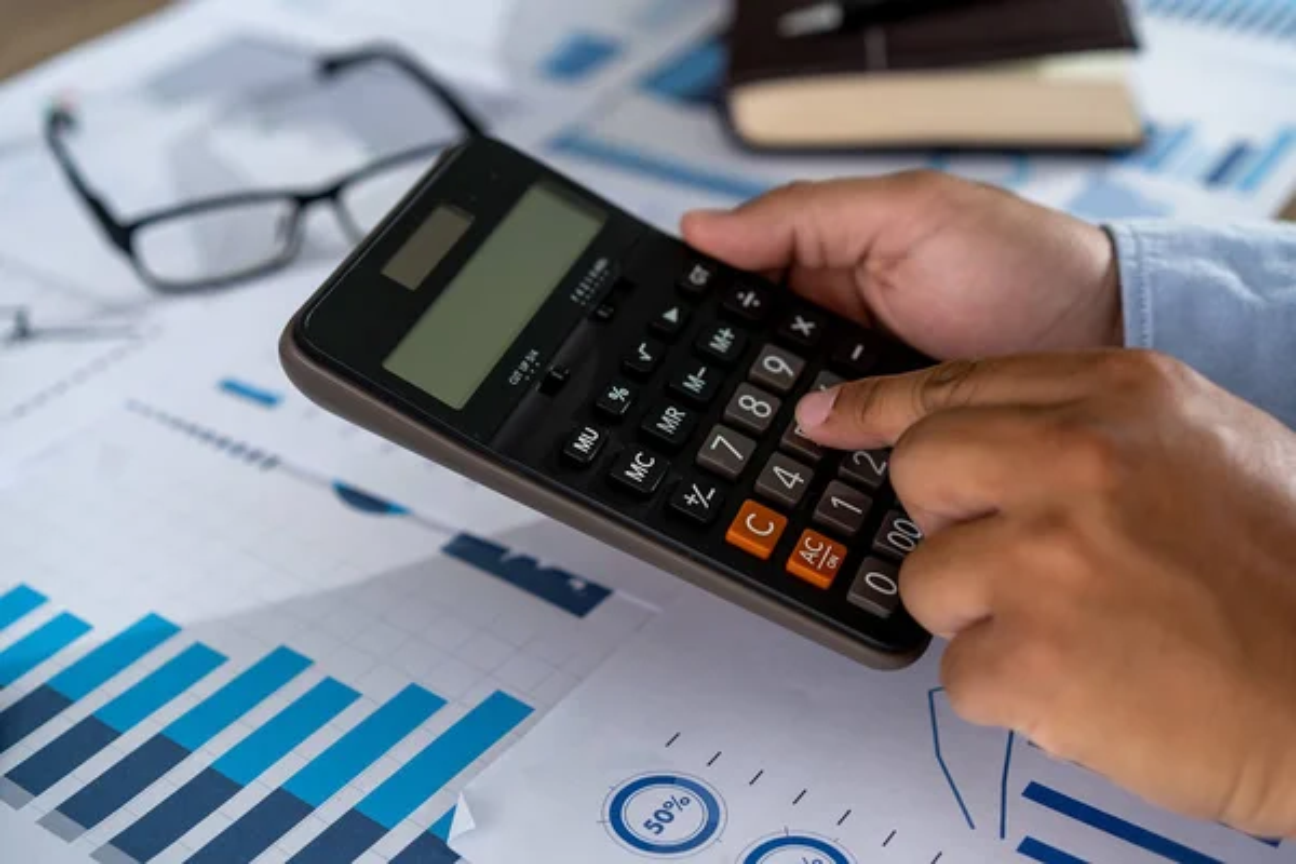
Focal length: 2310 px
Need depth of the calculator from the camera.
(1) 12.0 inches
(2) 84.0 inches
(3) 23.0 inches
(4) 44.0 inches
(3)
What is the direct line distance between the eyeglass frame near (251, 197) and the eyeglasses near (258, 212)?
0.3 inches
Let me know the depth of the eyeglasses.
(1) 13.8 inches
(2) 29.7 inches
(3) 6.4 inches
(2)
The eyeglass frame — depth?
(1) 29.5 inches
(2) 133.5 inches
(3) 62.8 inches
(1)
